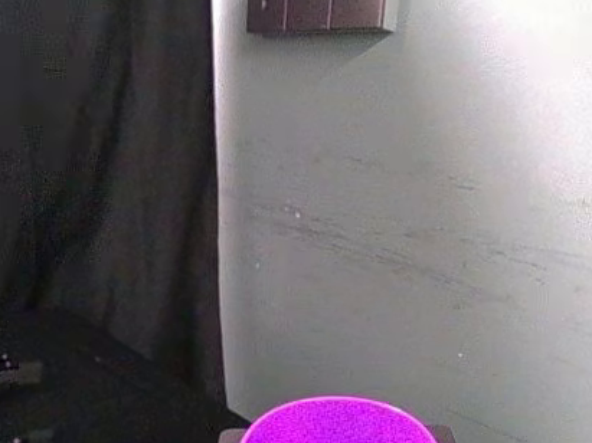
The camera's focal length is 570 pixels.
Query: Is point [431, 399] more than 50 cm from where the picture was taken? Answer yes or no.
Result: Yes
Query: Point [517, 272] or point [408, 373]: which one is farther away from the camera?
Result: Point [408, 373]
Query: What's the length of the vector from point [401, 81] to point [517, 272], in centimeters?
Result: 30.6 cm
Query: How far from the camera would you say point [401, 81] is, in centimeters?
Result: 80.1 cm
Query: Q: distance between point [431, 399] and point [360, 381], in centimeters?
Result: 12.7 cm
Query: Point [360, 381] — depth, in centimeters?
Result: 90.8 cm
